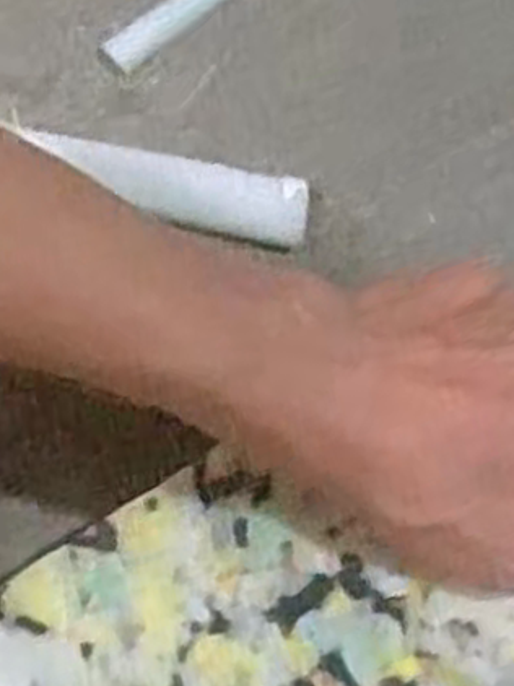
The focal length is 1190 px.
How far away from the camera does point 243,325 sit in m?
0.317

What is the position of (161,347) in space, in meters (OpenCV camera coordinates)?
(-0.024, 0.001, 0.299)

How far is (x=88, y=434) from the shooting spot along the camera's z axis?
1.415 feet

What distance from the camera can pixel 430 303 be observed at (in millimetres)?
357

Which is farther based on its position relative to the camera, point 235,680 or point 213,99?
point 213,99

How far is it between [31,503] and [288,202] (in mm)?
147

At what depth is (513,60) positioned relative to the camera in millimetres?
502

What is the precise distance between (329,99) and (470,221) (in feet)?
0.255

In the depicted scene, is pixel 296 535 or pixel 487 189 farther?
pixel 487 189

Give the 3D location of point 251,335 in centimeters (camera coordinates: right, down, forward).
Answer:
(-0.2, -0.2, 31.8)

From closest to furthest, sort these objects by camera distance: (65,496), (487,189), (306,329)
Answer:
(306,329) → (65,496) → (487,189)

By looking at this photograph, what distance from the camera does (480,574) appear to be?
0.350m

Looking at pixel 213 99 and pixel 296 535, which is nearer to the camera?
pixel 296 535

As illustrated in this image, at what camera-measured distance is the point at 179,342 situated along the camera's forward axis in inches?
11.87

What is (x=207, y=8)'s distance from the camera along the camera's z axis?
19.46 inches

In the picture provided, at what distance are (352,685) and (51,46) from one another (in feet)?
0.925

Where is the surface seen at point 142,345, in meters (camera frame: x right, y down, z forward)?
(-0.029, 0.000, 0.297)

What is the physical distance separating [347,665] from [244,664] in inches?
1.20

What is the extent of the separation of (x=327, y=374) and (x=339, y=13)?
22.9 cm

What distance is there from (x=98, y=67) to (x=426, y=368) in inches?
8.64

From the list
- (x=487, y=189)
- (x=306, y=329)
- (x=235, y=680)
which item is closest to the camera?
(x=306, y=329)

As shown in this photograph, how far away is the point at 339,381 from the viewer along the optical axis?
329mm

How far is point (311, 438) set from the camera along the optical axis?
1.061ft
